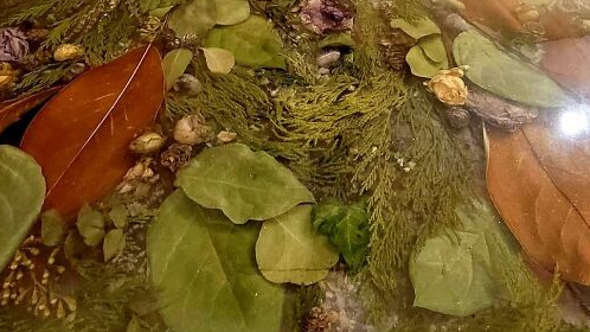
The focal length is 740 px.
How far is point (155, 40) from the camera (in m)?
0.59
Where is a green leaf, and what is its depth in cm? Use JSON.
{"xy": [213, 281], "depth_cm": 43.5}
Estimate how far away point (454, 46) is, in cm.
57.5
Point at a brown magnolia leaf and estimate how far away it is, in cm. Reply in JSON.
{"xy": [565, 204], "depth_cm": 46.6}
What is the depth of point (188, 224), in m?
0.46
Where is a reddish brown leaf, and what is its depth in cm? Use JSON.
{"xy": [95, 128], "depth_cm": 51.2}
